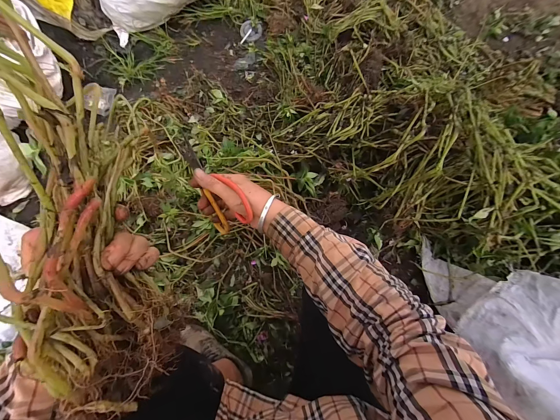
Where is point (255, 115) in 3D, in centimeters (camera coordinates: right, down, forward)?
(-9.2, -34.5, 87.3)

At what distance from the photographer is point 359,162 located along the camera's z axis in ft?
2.554

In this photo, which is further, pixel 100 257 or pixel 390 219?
pixel 390 219

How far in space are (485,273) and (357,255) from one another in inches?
20.04

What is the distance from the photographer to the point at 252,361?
25.63 inches

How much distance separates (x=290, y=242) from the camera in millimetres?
314

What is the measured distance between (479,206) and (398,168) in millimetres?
200

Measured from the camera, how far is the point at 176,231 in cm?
75.4

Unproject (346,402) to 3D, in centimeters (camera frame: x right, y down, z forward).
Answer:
(7.7, 22.3, 27.3)

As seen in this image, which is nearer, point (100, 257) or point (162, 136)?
point (100, 257)

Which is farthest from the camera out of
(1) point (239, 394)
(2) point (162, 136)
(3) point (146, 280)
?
(2) point (162, 136)

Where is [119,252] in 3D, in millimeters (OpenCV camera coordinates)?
(-148, 40, 219)

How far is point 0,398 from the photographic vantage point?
21.7cm

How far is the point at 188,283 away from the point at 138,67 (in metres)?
0.931

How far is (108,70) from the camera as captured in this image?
39.92 inches

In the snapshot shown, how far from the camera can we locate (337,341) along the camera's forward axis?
303 millimetres

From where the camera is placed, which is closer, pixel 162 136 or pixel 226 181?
pixel 226 181

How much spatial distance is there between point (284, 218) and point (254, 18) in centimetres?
121.9

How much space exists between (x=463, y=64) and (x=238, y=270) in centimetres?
128.0

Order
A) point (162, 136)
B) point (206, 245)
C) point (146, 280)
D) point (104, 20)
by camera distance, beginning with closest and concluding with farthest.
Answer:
1. point (146, 280)
2. point (206, 245)
3. point (162, 136)
4. point (104, 20)

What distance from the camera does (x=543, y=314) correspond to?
458 millimetres

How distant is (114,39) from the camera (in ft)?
3.434

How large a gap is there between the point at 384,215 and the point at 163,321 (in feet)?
1.898
